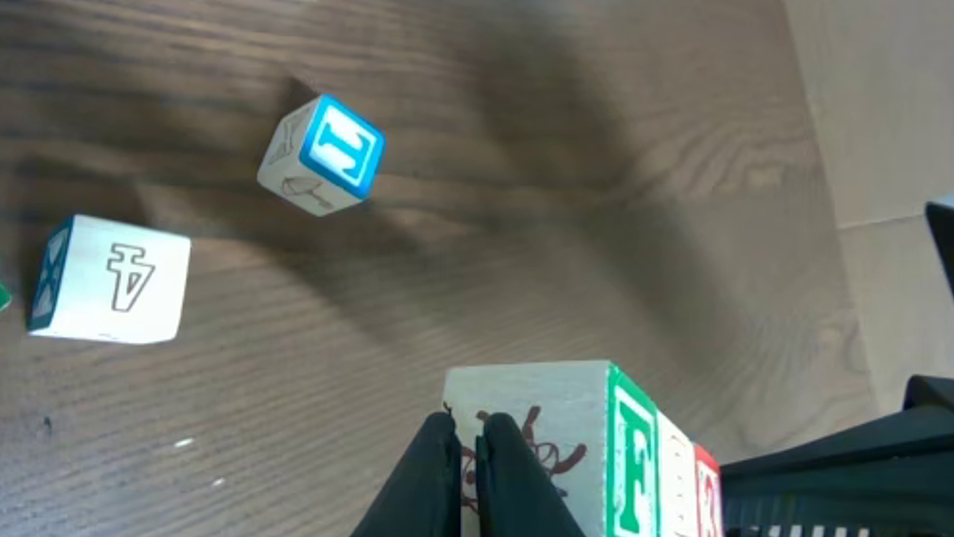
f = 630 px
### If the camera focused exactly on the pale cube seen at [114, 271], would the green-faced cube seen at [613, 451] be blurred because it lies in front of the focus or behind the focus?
in front of the focus

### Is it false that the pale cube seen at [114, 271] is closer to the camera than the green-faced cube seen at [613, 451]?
yes

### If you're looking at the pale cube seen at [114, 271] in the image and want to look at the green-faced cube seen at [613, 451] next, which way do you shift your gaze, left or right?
right

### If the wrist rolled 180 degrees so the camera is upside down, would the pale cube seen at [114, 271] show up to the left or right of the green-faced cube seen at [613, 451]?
right

